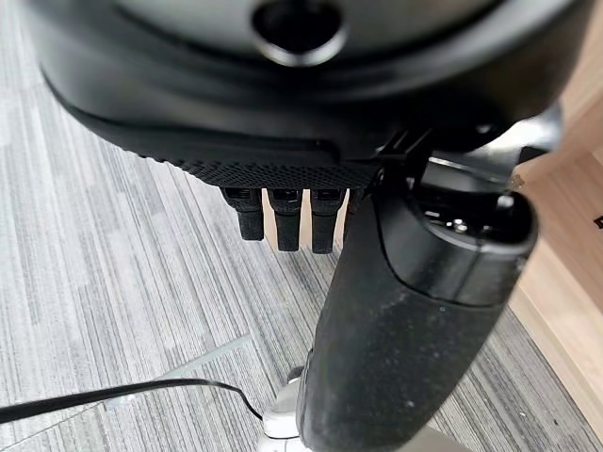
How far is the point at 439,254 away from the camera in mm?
53

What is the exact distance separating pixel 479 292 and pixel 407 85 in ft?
0.13

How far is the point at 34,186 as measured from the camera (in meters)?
0.70

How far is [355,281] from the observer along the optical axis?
0.07 meters

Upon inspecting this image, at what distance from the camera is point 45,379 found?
55.3 cm

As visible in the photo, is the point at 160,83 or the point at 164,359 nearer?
the point at 160,83

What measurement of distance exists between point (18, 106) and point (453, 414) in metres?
1.28

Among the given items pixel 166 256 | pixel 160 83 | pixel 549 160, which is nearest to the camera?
pixel 160 83

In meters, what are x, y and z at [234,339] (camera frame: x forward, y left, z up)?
(0.579, 0.167, -0.206)

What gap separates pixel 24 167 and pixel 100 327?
18.97 inches

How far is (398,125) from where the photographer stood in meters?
0.05

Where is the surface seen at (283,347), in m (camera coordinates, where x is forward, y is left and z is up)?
(0.571, 0.067, -0.218)

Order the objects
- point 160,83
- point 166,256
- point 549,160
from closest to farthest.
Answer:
point 160,83 → point 549,160 → point 166,256

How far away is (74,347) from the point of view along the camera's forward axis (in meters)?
0.57

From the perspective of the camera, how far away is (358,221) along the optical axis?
66mm

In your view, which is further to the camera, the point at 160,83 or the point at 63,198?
the point at 63,198

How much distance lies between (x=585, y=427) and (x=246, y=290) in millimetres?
673

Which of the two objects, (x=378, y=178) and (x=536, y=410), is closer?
(x=378, y=178)

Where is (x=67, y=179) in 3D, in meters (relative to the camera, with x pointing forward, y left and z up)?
(0.703, 0.614, 0.142)

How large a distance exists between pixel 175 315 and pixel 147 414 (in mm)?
181

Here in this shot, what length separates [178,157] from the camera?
6.3 centimetres

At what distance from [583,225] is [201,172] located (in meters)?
0.64

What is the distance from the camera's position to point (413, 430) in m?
0.07
